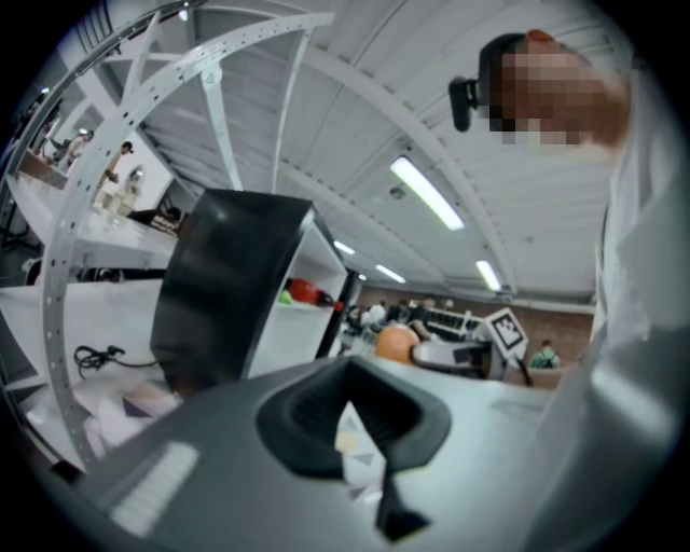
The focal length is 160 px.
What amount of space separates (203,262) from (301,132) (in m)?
2.43

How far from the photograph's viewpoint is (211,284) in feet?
0.78

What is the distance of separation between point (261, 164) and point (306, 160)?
5.012 feet

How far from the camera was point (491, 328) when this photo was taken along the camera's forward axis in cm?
17.8

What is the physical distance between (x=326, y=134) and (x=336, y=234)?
9.511ft

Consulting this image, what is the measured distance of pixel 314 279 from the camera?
24.31 inches

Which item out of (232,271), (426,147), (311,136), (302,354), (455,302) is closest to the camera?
(232,271)

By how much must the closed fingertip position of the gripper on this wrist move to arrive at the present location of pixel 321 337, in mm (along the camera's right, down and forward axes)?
(-101, 177, 471)

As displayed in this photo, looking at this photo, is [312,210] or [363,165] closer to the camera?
[312,210]

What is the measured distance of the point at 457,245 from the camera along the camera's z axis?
2.78m

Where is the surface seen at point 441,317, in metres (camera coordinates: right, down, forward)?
(2.667, 1.160, 4.126)

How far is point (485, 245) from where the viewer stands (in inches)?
92.33

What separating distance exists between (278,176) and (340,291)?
3.30m

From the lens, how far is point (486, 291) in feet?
11.36

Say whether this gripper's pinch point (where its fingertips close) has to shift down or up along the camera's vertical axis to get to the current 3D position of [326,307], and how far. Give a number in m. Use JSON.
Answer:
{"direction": "down", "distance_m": 0.063}

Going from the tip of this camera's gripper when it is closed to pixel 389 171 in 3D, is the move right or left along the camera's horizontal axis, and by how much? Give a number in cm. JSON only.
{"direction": "right", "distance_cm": 57.2}

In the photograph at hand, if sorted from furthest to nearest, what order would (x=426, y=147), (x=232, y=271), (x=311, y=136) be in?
(x=311, y=136) → (x=426, y=147) → (x=232, y=271)

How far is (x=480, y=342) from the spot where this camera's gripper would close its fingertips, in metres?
0.20

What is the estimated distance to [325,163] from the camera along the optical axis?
7.182 ft

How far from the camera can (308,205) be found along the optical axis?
0.24 metres

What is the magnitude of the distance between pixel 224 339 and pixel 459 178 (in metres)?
2.19

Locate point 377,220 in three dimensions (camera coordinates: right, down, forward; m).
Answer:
(0.646, -1.166, 3.238)

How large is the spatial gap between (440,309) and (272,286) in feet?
16.58

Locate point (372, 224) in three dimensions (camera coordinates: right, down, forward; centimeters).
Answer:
(53.6, -107.9, 326.9)

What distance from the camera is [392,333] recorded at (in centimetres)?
22.2

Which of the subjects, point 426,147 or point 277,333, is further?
point 426,147

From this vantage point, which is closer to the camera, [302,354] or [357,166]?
[302,354]
